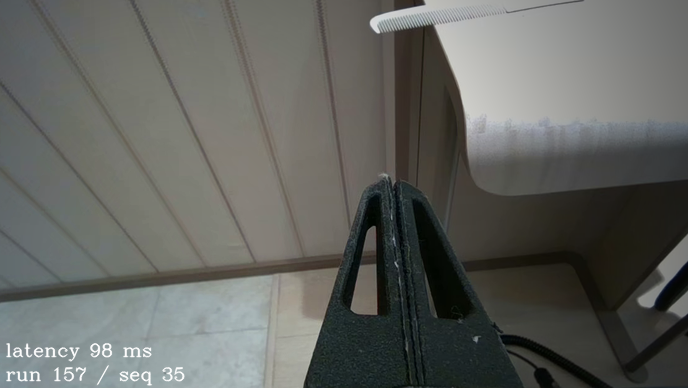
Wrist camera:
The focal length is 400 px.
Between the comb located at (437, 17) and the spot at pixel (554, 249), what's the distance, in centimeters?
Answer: 96.8
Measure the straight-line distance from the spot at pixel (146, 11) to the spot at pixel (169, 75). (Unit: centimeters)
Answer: 10.2
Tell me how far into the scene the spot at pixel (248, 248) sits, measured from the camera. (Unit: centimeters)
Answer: 108.2
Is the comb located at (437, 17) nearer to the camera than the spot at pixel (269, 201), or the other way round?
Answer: comb located at (437, 17)
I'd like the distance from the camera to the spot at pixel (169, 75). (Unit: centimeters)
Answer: 64.8
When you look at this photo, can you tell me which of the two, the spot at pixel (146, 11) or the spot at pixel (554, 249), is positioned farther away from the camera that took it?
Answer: spot at pixel (554, 249)
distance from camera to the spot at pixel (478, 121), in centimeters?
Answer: 26.9
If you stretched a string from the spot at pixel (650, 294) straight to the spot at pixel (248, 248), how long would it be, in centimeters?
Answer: 108.5
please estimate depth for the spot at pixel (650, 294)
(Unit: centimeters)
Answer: 102.7
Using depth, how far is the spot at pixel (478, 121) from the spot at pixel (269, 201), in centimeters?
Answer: 70.5
